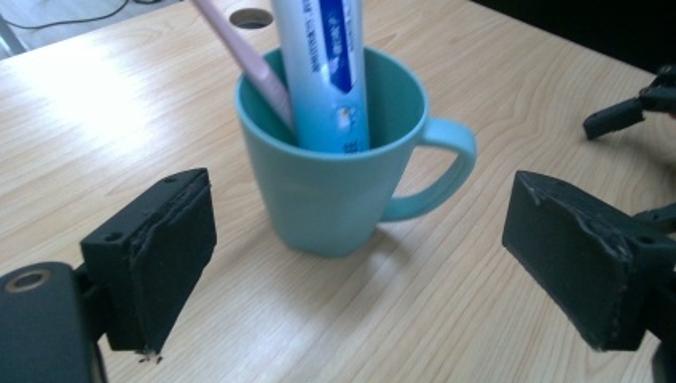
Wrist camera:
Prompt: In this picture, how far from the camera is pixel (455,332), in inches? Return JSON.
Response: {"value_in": 7.7}

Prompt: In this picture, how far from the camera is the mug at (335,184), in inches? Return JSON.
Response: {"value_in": 5.9}

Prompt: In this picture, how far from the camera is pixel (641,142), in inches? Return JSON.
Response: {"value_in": 12.1}

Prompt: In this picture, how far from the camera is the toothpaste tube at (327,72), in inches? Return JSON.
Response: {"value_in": 6.1}

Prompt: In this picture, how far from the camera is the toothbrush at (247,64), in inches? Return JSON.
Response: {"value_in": 5.9}

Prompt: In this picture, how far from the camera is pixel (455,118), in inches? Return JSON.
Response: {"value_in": 12.2}

